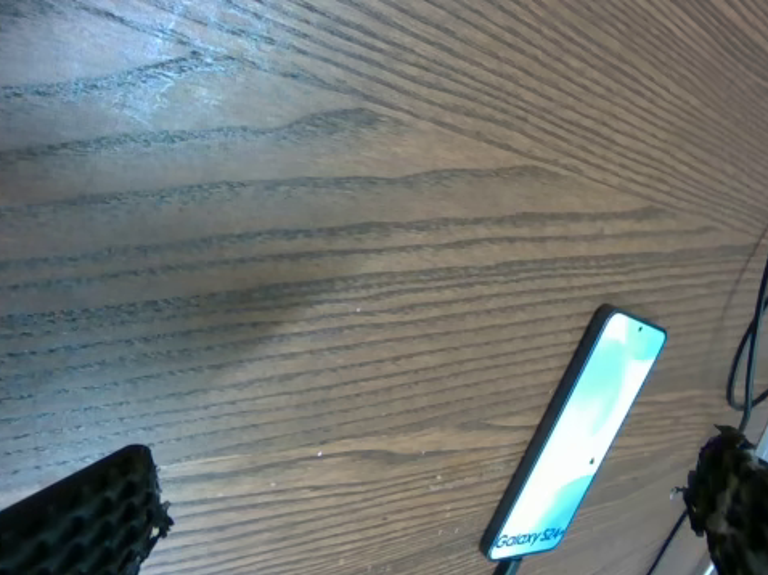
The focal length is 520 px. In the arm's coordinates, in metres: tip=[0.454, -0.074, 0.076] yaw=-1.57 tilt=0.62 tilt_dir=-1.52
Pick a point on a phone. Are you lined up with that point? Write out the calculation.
Phone: pixel (622, 342)
Where the gripper would land if lowered straight down: (250, 308)
Error right in the image ≈ 0.193 m
Error up in the image ≈ -0.072 m
Image right, in the arm's axes = (cos(yaw), sin(yaw)) = (cos(-1.57), sin(-1.57)) = (0.001, -1.000)
Image up, in the arm's axes = (-sin(yaw), cos(yaw)) = (1.000, 0.001)
Move = error right · image right + error up · image up = 0.193 · (0.001, -1.000) + (-0.072) · (1.000, 0.001) = (-0.072, -0.193) m
New position = tip + move = (0.454, -0.074) + (-0.072, -0.193) = (0.382, -0.267) m
Distance to move = √((-0.072)² + (-0.193)²) = 0.206 m
Lined up (within 0.02 m)? 0.206 ≥ 0.02, so no
